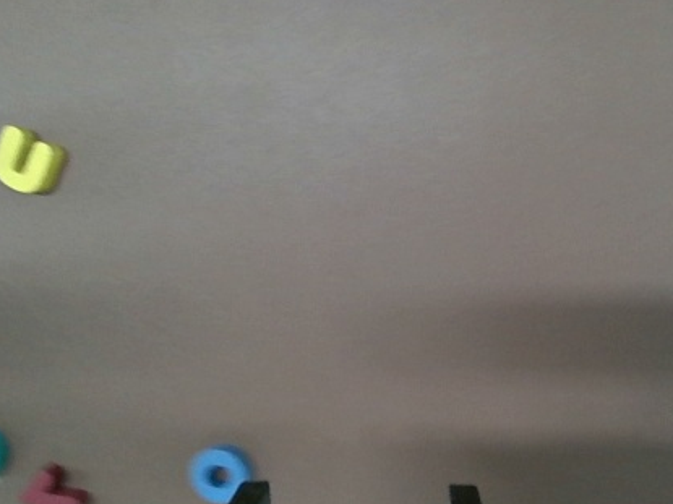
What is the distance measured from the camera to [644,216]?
231 millimetres

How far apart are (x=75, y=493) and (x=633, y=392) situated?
25.1cm

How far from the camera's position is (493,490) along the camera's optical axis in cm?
25.3

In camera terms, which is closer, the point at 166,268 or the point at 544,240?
the point at 544,240

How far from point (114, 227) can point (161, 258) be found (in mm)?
25

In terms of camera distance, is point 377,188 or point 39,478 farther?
point 39,478

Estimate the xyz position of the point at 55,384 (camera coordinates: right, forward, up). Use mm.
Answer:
(-127, 297, -61)

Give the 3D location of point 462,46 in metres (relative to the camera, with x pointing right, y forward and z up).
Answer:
(0.049, 0.242, 0.079)

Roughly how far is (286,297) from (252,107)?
0.259 ft

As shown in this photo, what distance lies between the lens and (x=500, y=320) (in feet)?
0.810

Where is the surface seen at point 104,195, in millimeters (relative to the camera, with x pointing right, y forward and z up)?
(-99, 283, 24)

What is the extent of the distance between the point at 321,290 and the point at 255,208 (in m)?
0.044

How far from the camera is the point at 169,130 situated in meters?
0.273

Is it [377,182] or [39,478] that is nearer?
[377,182]

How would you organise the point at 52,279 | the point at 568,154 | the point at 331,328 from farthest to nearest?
the point at 52,279 → the point at 331,328 → the point at 568,154

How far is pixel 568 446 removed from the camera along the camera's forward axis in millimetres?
244

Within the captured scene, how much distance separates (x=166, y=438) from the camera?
28.6cm

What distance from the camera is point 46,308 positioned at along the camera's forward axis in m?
0.294

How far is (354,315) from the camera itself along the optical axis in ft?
0.855

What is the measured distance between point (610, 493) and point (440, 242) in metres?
0.125

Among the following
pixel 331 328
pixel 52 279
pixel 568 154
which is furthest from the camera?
pixel 52 279

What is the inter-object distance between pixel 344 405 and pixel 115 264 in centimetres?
11.7

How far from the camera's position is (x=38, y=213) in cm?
29.1
